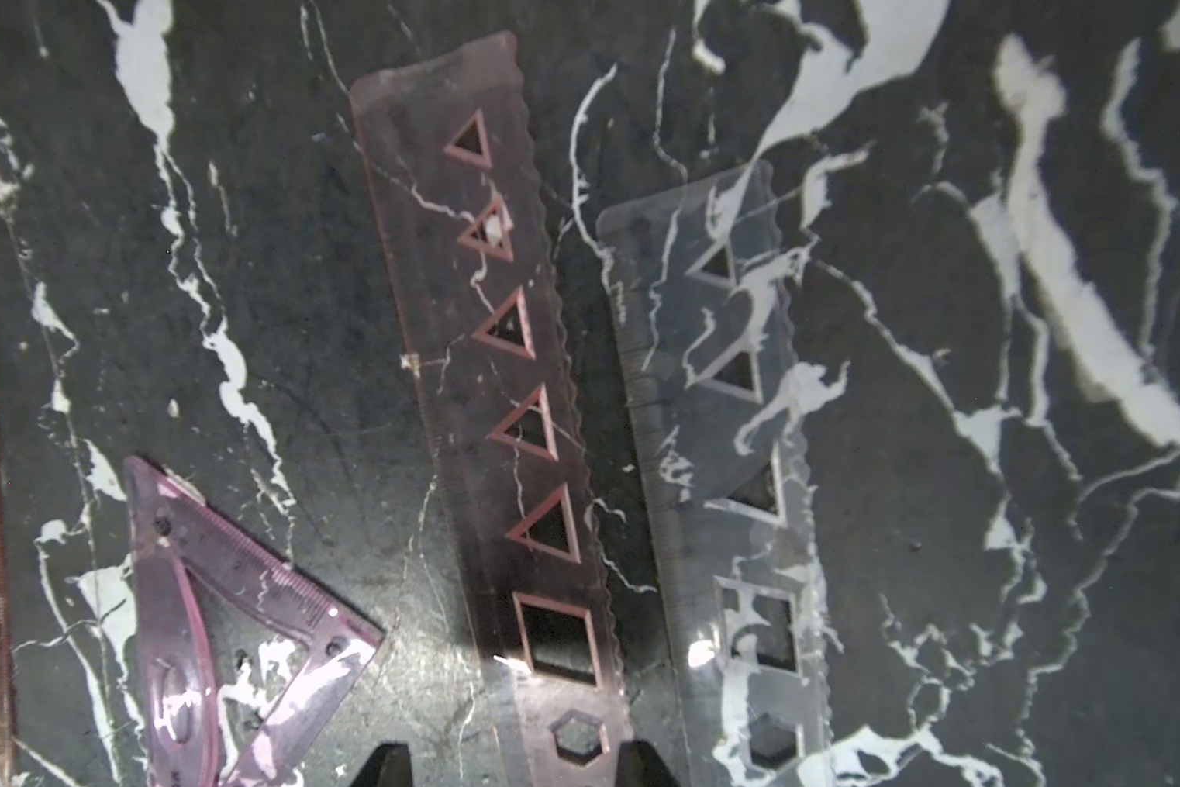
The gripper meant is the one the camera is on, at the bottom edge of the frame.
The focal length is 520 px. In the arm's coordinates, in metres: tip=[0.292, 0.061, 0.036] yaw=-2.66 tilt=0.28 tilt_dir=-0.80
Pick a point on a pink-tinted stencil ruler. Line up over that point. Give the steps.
Pink-tinted stencil ruler: at (441, 114)
Going straight down, the gripper lands at: (528, 689)
Offset right in the image ≈ -0.016 m
Offset up in the image ≈ 0.110 m
Image right, in the arm's axes = (cos(yaw), sin(yaw)) = (cos(-2.66), sin(-2.66)) = (-0.886, -0.463)
Image up, in the arm's axes = (-sin(yaw), cos(yaw)) = (0.463, -0.886)
Move = offset right · image right + offset up · image up = -0.016 · (-0.886, -0.463) + 0.110 · (0.463, -0.886) = (0.065, -0.090) m
Goal = tip + move = (0.292, 0.061) + (0.065, -0.090) = (0.357, -0.029) m
Distance to move = √(0.065² + (-0.090)²) = 0.111 m
Already lined up (within 0.02 m)? 0.111 ≥ 0.02, so no
